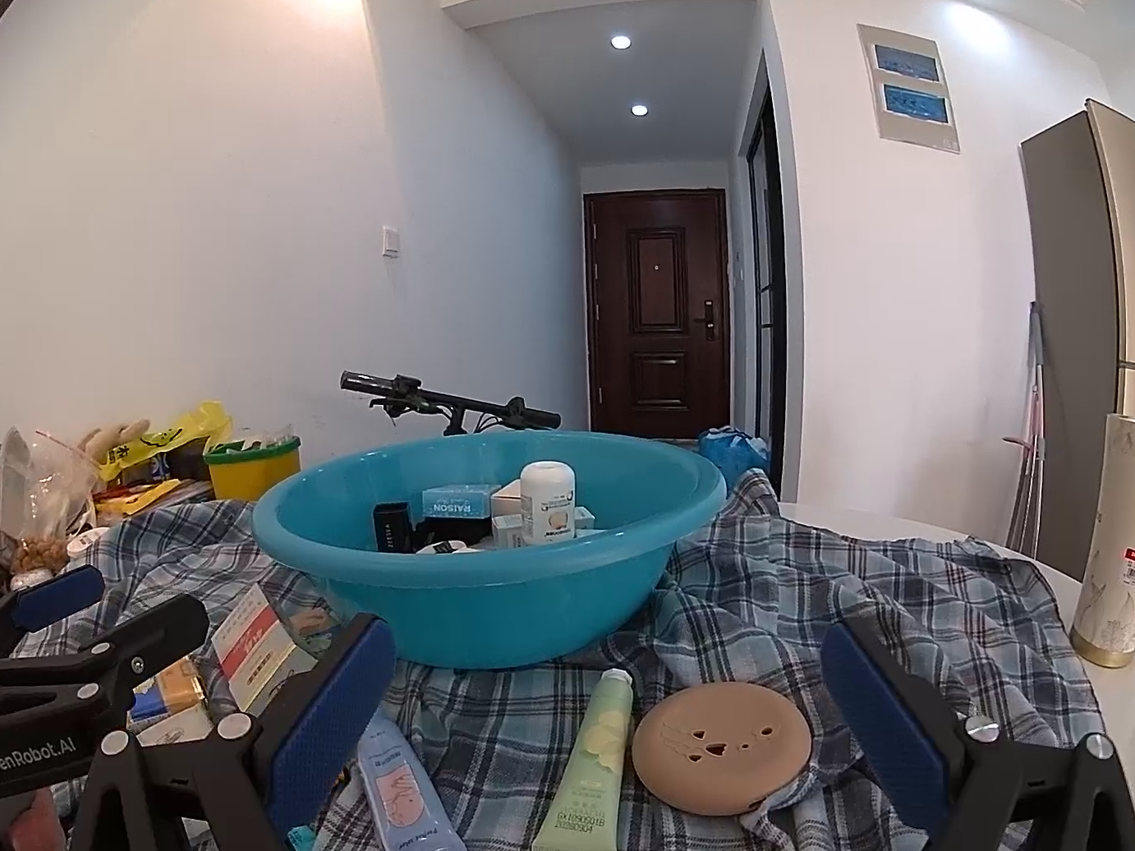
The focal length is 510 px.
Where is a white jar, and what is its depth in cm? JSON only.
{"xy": [545, 481], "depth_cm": 35.1}
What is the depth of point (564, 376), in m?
3.57
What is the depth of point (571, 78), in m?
2.20
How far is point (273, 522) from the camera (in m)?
0.26
